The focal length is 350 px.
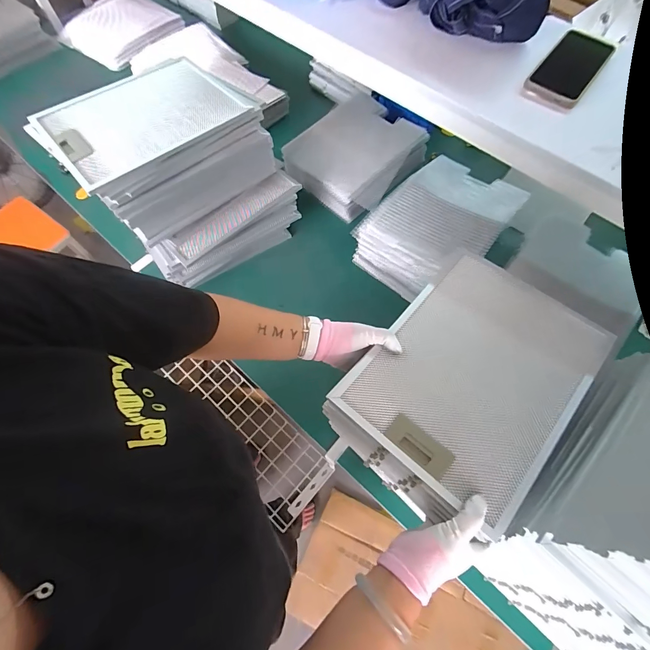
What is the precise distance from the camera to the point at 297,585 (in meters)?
1.245

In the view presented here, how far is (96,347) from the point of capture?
266 mm

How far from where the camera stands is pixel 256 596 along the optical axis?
269mm

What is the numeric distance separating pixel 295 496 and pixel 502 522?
1.884ft

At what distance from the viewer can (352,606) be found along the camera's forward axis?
1.204 ft

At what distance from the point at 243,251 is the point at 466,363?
615 millimetres

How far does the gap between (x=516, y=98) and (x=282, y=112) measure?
81.7 cm

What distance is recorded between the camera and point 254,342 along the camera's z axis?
1.574 feet

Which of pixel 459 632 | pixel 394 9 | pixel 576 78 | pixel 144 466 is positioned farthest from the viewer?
pixel 459 632

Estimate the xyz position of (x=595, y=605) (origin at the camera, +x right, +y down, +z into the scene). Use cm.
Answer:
(30.8, 32.0, 39.4)

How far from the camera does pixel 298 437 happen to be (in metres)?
0.925

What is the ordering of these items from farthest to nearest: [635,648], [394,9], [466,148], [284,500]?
1. [466,148]
2. [284,500]
3. [394,9]
4. [635,648]

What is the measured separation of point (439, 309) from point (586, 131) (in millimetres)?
303

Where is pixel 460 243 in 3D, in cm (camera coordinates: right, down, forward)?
(29.7, -17.9, 75.5)

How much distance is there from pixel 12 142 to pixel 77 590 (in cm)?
161.7

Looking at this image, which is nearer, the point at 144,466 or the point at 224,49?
the point at 144,466

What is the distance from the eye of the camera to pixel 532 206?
861 millimetres

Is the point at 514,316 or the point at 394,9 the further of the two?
the point at 394,9

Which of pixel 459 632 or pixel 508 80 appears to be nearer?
pixel 508 80

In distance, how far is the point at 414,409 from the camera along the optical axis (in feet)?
1.613

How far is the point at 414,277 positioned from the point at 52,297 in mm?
719

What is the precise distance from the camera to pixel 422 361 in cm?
51.5

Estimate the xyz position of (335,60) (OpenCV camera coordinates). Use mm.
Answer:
(18, -449, 586)
